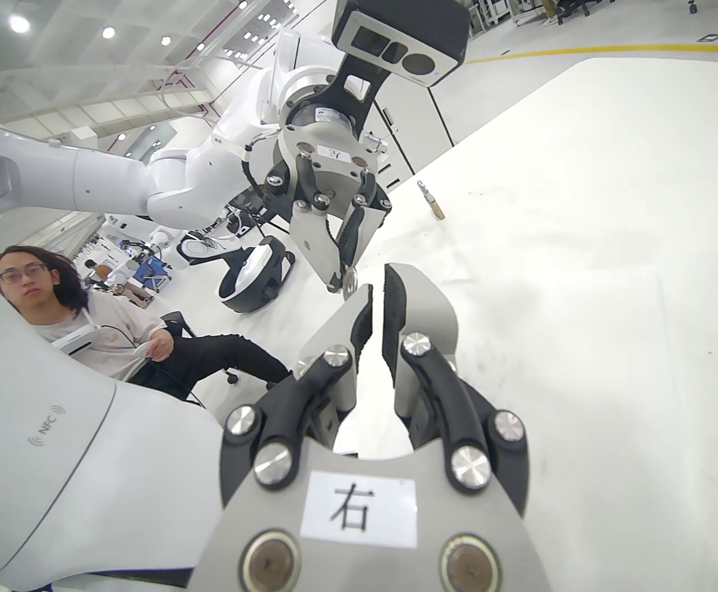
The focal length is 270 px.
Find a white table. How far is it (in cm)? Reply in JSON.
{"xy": [562, 223], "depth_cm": 27.9}
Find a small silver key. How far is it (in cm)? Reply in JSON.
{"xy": [351, 279], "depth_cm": 14.8}
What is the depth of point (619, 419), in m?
0.15
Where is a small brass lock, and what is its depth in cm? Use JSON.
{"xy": [434, 205], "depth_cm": 42.0}
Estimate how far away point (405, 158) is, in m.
2.33
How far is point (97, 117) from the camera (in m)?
4.11
